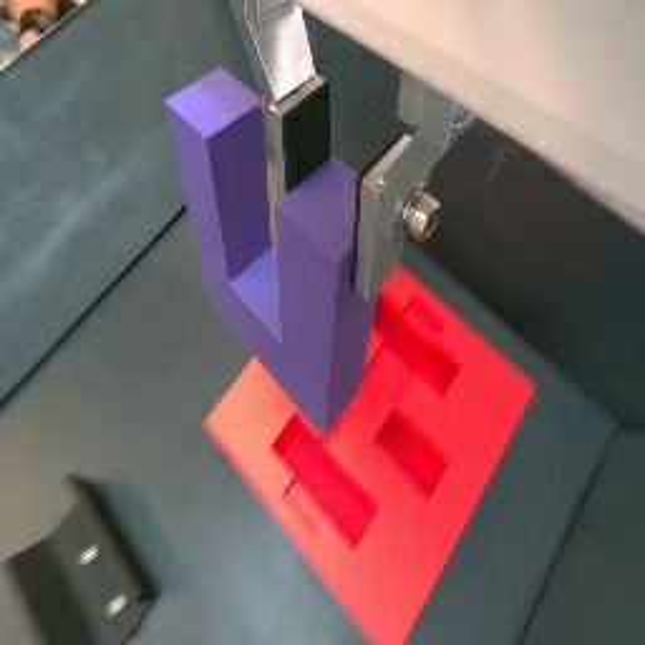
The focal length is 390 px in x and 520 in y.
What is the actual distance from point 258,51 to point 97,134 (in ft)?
1.469

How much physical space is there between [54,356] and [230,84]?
434mm

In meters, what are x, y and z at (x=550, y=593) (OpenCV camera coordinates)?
(0.215, 0.186, 0.356)

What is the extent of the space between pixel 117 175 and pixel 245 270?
0.372 meters

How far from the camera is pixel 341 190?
0.144 meters

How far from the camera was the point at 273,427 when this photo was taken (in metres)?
0.380

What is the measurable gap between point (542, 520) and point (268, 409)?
0.284 metres

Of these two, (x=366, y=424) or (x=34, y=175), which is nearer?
(x=366, y=424)

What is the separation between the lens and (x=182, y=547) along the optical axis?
40.0 centimetres

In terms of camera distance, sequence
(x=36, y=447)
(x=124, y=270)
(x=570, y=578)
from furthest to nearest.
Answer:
1. (x=124, y=270)
2. (x=36, y=447)
3. (x=570, y=578)

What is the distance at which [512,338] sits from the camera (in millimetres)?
449

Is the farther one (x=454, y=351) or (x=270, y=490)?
(x=454, y=351)

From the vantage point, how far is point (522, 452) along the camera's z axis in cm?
40.8

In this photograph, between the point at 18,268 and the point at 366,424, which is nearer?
the point at 366,424

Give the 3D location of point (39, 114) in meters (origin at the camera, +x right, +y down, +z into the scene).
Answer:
(-0.318, -0.179, 0.447)

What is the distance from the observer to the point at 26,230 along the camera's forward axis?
454 mm

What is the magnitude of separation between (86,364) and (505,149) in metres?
0.498

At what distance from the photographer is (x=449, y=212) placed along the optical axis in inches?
17.36

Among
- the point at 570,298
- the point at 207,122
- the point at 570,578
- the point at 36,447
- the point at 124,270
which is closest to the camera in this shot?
the point at 207,122

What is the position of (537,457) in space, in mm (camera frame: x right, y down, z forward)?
(231, 106, 405)

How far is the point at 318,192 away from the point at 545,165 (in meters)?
0.303

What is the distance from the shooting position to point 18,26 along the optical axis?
0.757 meters

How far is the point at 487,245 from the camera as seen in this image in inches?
16.87
